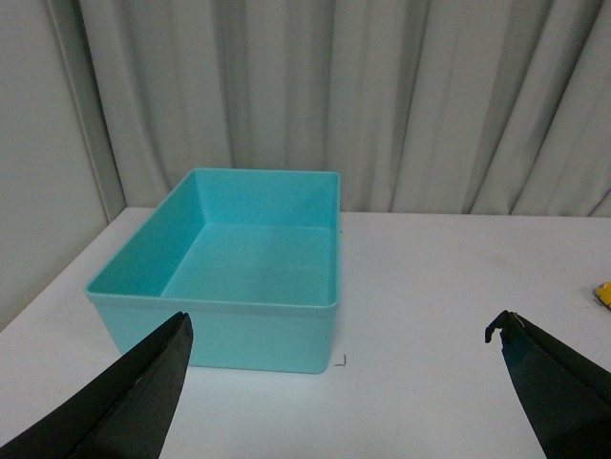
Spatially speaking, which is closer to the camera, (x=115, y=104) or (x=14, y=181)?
(x=14, y=181)

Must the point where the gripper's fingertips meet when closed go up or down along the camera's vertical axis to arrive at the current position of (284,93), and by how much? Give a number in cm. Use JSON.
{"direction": "up", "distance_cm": 23.4}

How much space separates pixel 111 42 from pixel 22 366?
432 millimetres

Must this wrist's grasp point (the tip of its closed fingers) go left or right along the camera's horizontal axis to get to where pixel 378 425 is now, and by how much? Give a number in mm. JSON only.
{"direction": "right", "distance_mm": 58}

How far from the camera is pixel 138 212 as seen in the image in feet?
2.355

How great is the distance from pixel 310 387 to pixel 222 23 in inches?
19.28

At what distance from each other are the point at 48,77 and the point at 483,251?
0.685m

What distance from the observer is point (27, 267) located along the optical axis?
0.480 meters

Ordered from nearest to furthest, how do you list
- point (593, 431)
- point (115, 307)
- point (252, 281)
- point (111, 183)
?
point (593, 431) < point (115, 307) < point (252, 281) < point (111, 183)

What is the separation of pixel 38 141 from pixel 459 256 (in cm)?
62.4

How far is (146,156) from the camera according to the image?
24.55 inches

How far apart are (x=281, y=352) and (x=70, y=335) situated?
0.847 ft

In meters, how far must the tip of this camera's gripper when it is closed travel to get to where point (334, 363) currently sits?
0.328

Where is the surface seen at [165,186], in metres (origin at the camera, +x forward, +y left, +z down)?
(0.661, 0.242, -0.083)

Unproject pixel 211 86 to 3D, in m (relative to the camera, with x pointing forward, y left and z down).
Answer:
(0.561, 0.138, -0.219)

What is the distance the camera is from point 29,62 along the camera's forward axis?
0.470 meters

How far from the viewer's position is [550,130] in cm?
59.1

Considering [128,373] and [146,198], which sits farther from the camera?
[146,198]

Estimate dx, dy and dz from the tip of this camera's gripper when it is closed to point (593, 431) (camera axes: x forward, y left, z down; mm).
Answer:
(-30, -46, 16)

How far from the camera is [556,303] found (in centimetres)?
50.1

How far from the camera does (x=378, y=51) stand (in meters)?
0.535

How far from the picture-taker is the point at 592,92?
559 mm

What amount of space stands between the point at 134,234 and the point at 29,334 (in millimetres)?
175

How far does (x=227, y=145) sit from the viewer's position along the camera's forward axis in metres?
0.606

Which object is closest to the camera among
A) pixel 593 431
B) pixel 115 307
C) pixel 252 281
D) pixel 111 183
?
pixel 593 431

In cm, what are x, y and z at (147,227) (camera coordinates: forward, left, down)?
(45.2, 18.8, -0.9)
